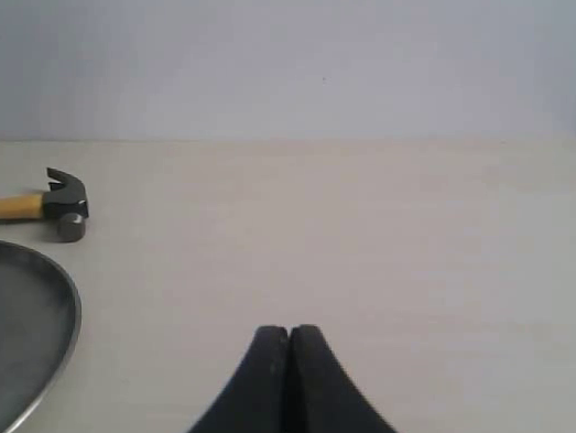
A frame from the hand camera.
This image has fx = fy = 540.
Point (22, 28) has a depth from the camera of 617 mm.
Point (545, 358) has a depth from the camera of 389 mm.
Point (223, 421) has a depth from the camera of 79 mm.
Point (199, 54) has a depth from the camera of 643 mm.
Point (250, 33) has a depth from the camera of 631 mm.
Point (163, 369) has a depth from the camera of 374 mm.
